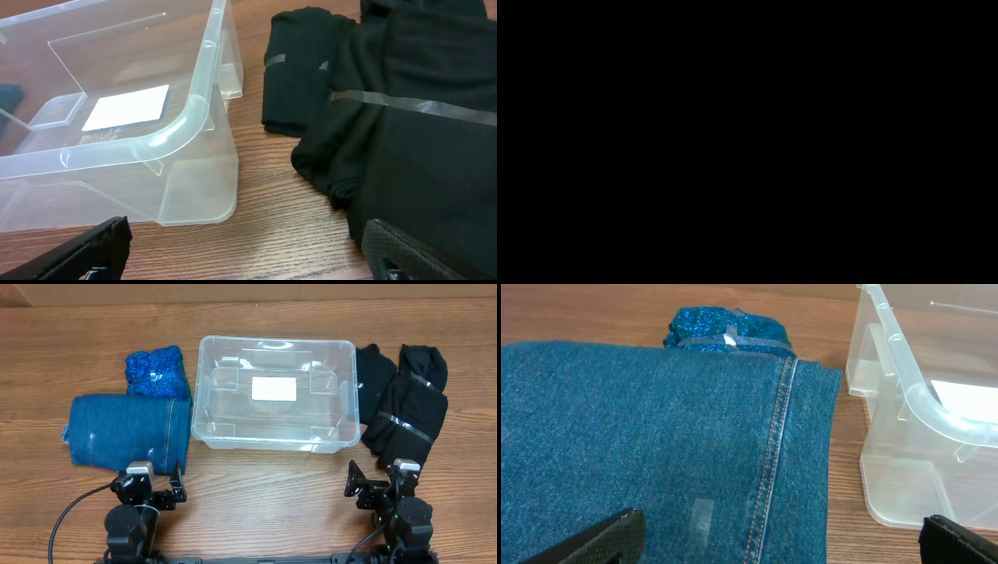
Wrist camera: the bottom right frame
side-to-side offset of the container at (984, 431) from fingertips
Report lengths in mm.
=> About 100 millimeters to the right, I think.
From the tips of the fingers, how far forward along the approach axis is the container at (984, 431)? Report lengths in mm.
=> I'd say 57 millimeters.
